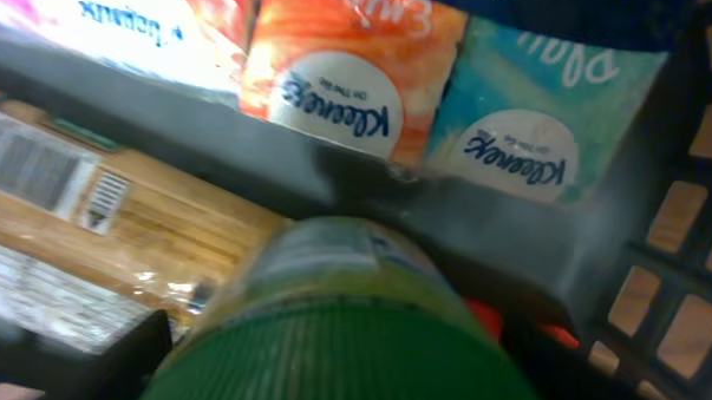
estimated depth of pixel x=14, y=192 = 0.138 m
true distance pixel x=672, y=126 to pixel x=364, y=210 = 0.122 m
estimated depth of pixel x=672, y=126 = 0.148 m
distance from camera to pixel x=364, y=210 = 0.164 m
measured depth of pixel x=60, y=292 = 0.143 m
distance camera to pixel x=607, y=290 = 0.162 m
